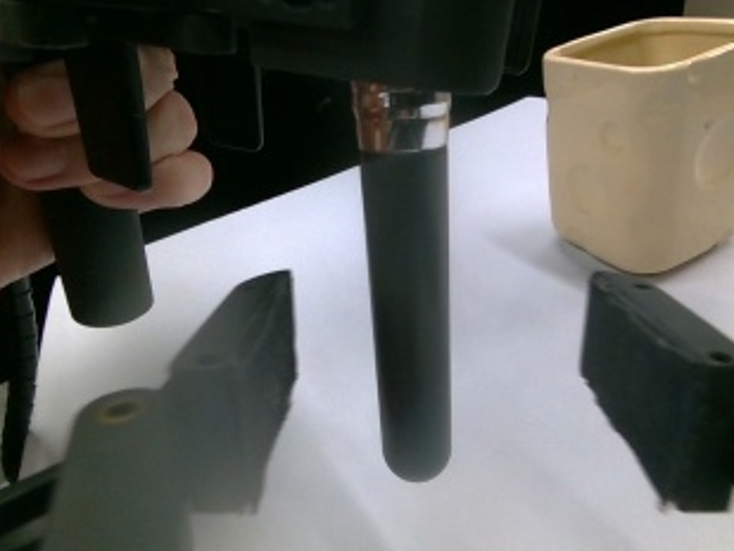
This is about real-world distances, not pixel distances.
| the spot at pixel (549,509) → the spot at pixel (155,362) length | 22.8 centimetres. |
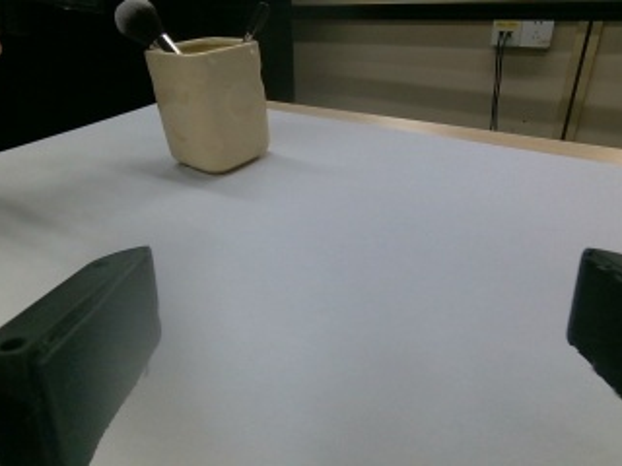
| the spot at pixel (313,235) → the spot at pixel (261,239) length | 3.7 centimetres. |
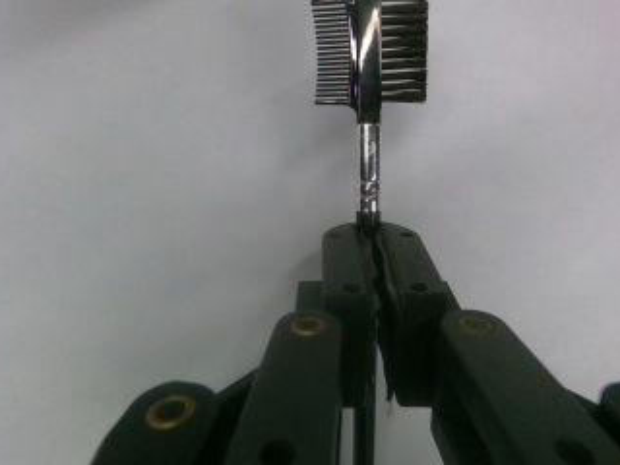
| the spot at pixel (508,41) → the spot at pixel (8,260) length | 15.7 centimetres. |
